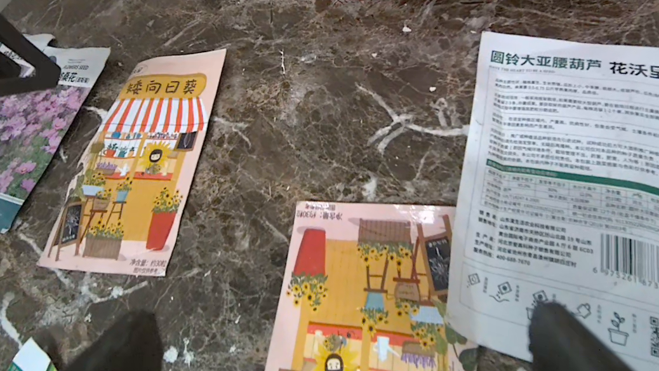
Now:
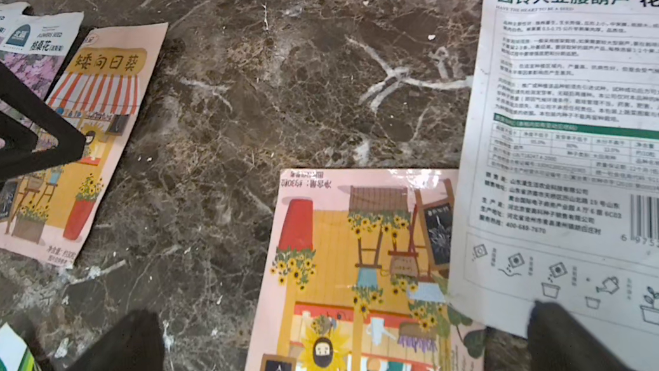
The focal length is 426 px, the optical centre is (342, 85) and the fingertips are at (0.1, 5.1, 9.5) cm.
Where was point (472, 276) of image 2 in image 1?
[467, 301]
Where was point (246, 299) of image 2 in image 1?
[263, 319]
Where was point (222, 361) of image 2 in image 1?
out of view
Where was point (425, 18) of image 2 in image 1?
[427, 72]
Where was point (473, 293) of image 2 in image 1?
[468, 315]
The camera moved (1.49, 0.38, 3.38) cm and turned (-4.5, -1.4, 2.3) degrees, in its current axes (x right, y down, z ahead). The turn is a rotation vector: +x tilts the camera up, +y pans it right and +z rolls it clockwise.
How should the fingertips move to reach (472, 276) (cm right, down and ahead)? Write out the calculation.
Match in image 1: (467, 301)
Lens distortion: small, but non-square pixels can throw off triangulation
Estimated depth ≈ 18.1 cm
Right of the camera ≈ 5.5 cm
Down from the camera ≈ 7.6 cm
Offset = (right, down, depth) - fingertips = (5.5, 7.6, 18.1) - (0.1, 5.1, 9.5) = (5.4, 2.5, 8.6) cm
Would the fingertips close on that exact spot? no
